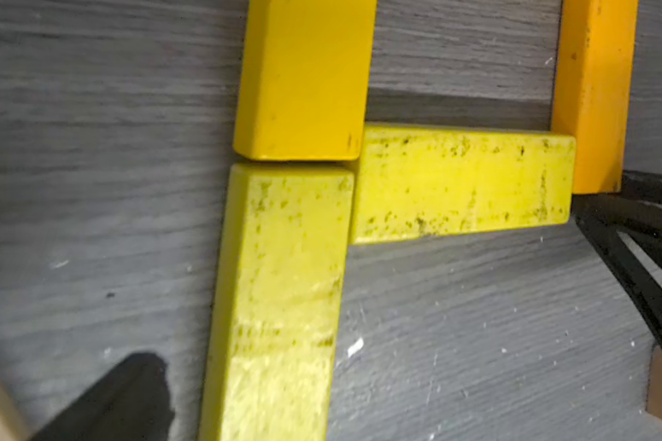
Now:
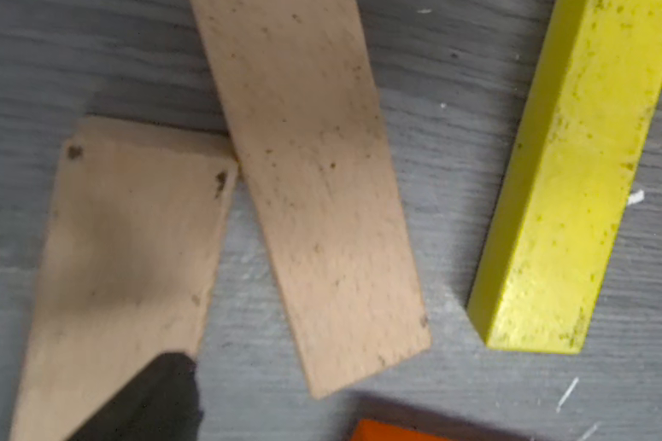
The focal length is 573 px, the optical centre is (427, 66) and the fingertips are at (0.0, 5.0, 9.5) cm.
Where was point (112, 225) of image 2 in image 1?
out of view
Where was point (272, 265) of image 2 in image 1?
out of view
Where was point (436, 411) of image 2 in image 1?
out of view
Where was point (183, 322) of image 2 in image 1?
out of view
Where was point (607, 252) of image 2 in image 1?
[322, 432]
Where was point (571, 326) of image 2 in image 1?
out of view
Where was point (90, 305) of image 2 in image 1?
out of view
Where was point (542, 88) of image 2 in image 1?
[223, 296]
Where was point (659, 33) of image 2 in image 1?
[331, 211]
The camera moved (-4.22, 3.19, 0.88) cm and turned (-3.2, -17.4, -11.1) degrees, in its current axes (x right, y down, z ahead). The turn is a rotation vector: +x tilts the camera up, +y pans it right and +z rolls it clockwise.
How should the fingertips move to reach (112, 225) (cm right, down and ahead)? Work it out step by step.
Match in image 1: out of view, so can't triangulate
Estimated depth ≈ 10.3 cm
Right of the camera ≈ -5.7 cm
Down from the camera ≈ 2.7 cm
Offset = (right, down, depth) − fingertips = (-5.7, 2.7, 10.3) − (0.0, 5.0, 9.5) = (-5.7, -2.3, 0.8) cm
Between the fingers? no
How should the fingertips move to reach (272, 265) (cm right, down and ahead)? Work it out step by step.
Match in image 1: out of view, so can't triangulate
Estimated depth ≈ 11.6 cm
Right of the camera ≈ -3.1 cm
Down from the camera ≈ 3.8 cm
Offset = (right, down, depth) − fingertips = (-3.1, 3.8, 11.6) − (0.0, 5.0, 9.5) = (-3.1, -1.2, 2.1) cm
Between the fingers? no
